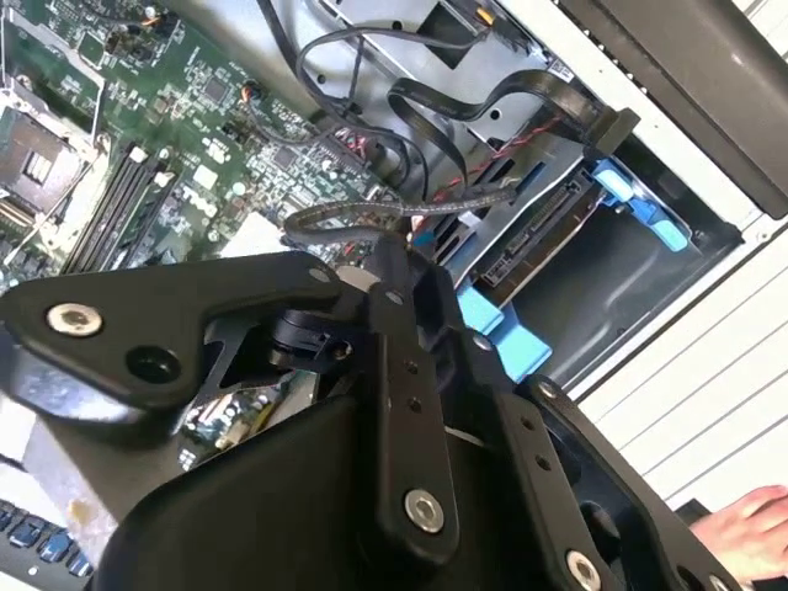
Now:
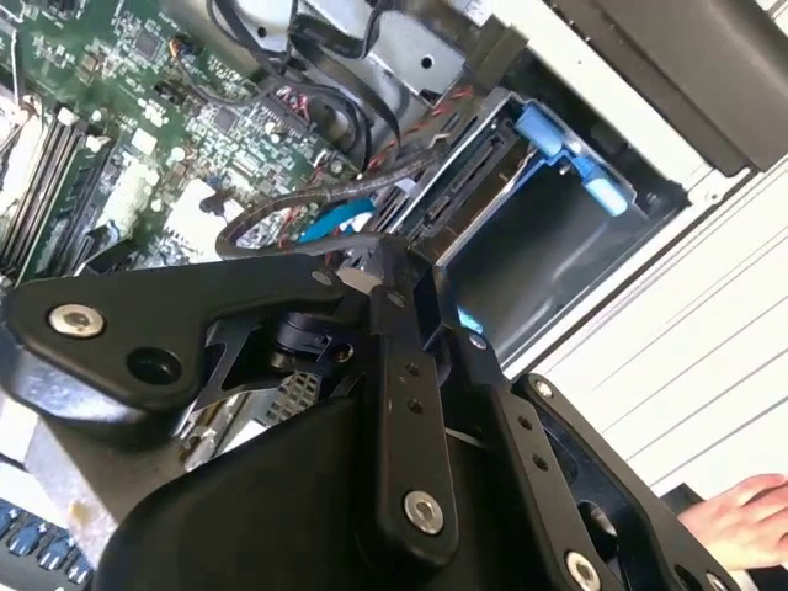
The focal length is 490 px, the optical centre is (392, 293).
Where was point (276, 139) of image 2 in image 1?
[333, 176]
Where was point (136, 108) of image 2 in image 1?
[199, 147]
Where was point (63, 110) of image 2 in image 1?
[135, 149]
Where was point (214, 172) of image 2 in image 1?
[271, 206]
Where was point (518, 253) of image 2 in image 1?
[565, 280]
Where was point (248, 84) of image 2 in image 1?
[308, 125]
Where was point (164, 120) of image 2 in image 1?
[226, 157]
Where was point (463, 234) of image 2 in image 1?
[539, 267]
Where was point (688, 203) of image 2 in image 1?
[742, 241]
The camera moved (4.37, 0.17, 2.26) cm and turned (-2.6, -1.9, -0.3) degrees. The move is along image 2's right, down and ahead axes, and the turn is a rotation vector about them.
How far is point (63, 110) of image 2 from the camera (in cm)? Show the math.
Same point in image 1: (135, 149)
Lens distortion: small
Corrected for the turn = (135, 149) rotated by (2.6, 1.9, 0.3) degrees = (153, 126)
Parallax in x = 153 − 63 = 90 px
Pixels from centre = 153 − 392 = -239 px
Depth = (focal length × move right − pixels from centre × move ahead) / parallax = (490 × 4.37 − (-239) × 2.26) / 90 = (2141.3 − (-540.14)) / 90 = 2681.44 / 90 = 29.8 cm
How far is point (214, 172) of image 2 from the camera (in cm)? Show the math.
Same point in image 1: (271, 206)
Lens distortion: small
Corrected for the turn = (271, 206) rotated by (2.6, 1.9, 0.3) degrees = (288, 183)
Parallax in x = 288 − 214 = 74 px
Pixels from centre = 288 − 392 = -104 px
Depth = (focal length × move right − pixels from centre × move ahead) / parallax = (490 × 4.37 − (-104) × 2.26) / 74 = (2141.3 − (-235.04)) / 74 = 2376.34 / 74 = 32.1 cm
